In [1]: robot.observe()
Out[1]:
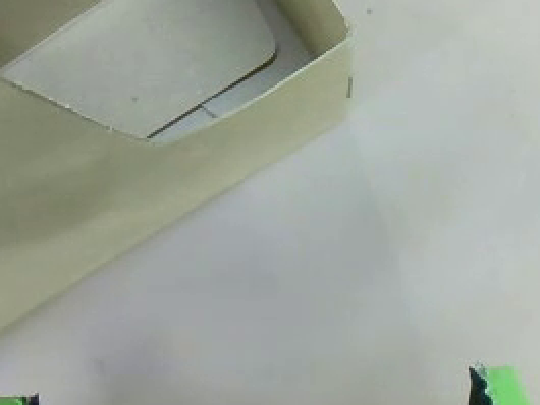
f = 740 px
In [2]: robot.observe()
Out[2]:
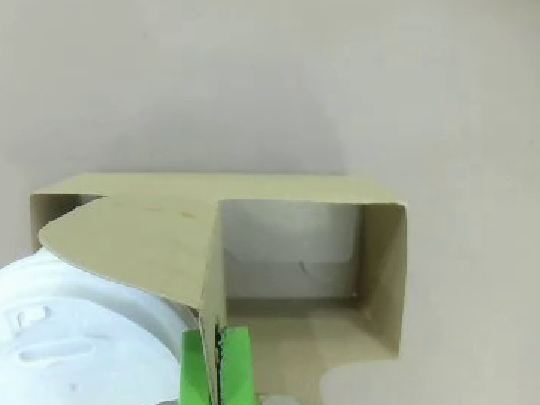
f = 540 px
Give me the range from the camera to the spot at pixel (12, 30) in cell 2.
The spot at pixel (12, 30) in cell 2 is at a depth of 31.5 centimeters.
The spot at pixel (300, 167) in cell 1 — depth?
By my estimate, the spot at pixel (300, 167) in cell 1 is 24.1 centimeters from the camera.
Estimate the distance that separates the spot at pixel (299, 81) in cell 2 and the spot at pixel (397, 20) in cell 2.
Going straight from the spot at pixel (299, 81) in cell 2 to the spot at pixel (397, 20) in cell 2 covers 8.5 centimeters.
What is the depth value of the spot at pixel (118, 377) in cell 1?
The camera is separated from the spot at pixel (118, 377) in cell 1 by 24.1 centimeters.
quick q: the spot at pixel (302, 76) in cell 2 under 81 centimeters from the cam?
Yes
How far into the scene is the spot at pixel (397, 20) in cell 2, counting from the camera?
The estimated depth of the spot at pixel (397, 20) in cell 2 from the camera is 36.0 centimeters.
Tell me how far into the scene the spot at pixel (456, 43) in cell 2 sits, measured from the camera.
The range from the camera to the spot at pixel (456, 43) in cell 2 is 36.9 centimeters.
